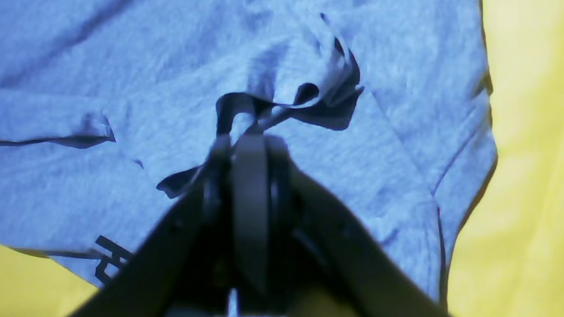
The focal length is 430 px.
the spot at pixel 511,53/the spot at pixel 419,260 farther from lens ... spot at pixel 511,53
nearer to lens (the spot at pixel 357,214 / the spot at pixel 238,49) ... spot at pixel 357,214
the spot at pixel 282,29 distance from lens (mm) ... 294
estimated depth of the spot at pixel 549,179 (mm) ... 220
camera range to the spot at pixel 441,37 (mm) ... 257
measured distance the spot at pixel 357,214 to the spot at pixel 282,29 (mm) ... 138
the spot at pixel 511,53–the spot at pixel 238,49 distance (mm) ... 164
